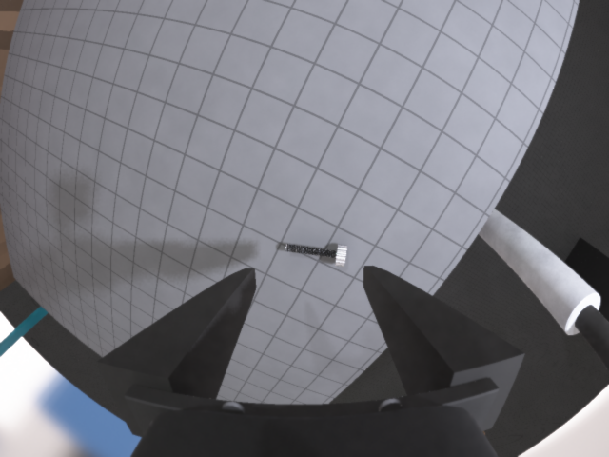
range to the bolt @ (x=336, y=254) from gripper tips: 5 inches.
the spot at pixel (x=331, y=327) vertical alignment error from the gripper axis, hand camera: Down 5 inches.
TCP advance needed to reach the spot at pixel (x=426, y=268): 5 inches.
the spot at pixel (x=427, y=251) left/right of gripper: Right.
